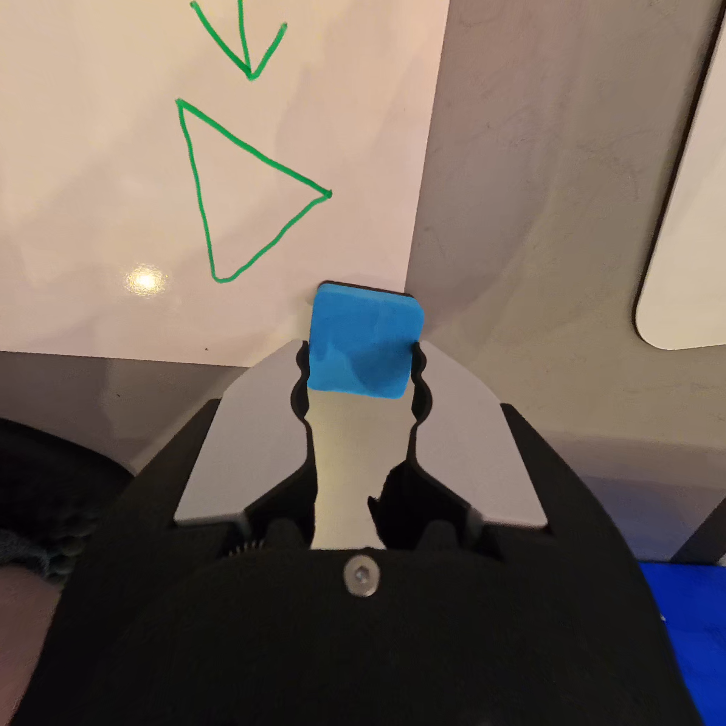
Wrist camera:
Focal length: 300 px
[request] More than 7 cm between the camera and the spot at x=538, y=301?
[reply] Yep
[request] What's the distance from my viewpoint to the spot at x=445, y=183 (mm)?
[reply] 135 mm
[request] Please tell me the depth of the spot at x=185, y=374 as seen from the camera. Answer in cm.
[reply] 16.8 cm
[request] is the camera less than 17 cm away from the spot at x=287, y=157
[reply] Yep
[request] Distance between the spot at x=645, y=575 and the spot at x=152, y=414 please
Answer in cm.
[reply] 39.3 cm
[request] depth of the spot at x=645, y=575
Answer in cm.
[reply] 25.2 cm
